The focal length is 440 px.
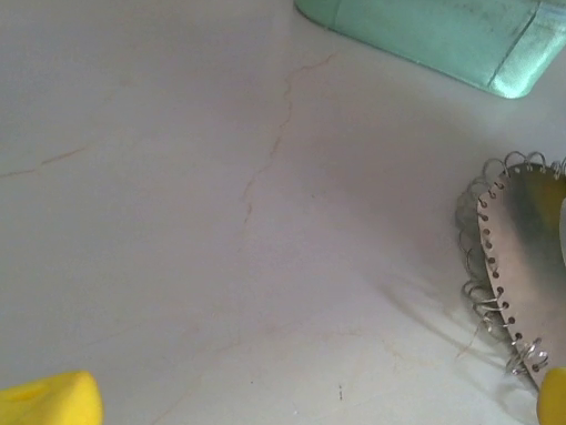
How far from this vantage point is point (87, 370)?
19.9cm

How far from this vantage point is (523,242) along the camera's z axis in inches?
10.70

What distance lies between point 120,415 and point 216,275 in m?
0.081

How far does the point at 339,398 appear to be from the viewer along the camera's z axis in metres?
0.211

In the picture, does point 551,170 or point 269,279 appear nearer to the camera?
point 269,279

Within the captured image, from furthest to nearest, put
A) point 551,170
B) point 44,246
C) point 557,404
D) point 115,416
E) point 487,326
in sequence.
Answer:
1. point 551,170
2. point 487,326
3. point 44,246
4. point 115,416
5. point 557,404

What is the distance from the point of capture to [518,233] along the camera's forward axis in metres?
0.273

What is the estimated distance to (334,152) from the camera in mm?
316

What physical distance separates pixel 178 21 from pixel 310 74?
0.119 m

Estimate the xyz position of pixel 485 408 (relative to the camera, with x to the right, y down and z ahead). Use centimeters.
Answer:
(10.8, 10.5, 22.0)

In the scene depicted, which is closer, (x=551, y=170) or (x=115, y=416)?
(x=115, y=416)

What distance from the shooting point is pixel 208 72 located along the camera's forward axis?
0.342m

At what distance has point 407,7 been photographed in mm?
373

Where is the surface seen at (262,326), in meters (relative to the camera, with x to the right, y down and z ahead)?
(-0.011, 0.060, 0.226)

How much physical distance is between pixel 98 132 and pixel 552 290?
299 mm

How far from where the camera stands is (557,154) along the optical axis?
37.2cm

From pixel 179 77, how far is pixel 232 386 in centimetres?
22.8

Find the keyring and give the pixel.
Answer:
(522, 285)
